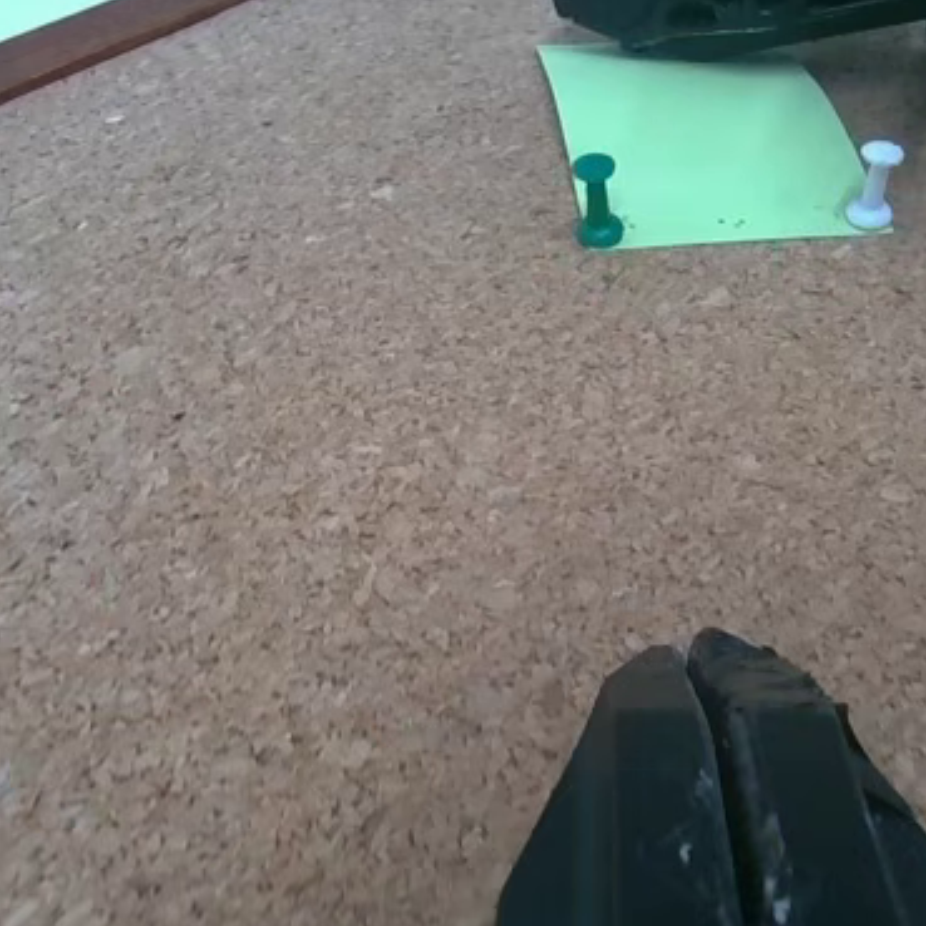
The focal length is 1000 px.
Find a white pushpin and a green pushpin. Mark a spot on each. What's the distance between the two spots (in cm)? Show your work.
White pushpin: at (877, 186), depth ~ 16.1 cm
Green pushpin: at (598, 202), depth ~ 15.4 cm
Difference in the image plane ~ 4.6 cm
Depth difference = 16.1 - 15.4 = 0.7 cm
Distance = sqrt(difference in the image plane**2 + depth difference**2) = sqrt(4.6**2 + 0.7**2) = 4.7 cm
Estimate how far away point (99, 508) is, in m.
0.121
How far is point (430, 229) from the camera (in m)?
0.161
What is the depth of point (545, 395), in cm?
13.6
